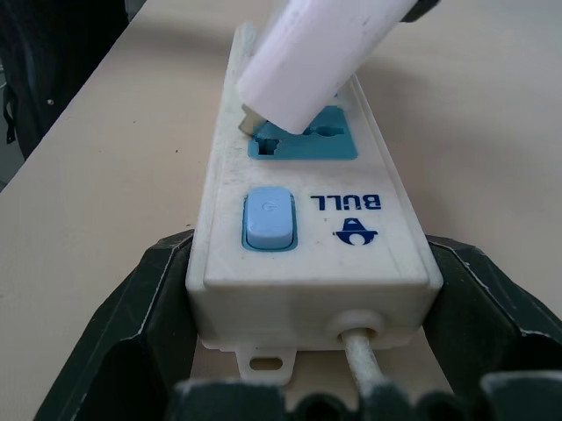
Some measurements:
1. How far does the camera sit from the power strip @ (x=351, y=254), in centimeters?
It's 7.6 cm away.
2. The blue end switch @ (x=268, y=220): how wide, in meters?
Looks like 0.012 m.
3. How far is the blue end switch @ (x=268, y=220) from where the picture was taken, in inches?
It's 3.1 in away.
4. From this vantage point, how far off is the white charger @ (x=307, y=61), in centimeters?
Around 7.5 cm.
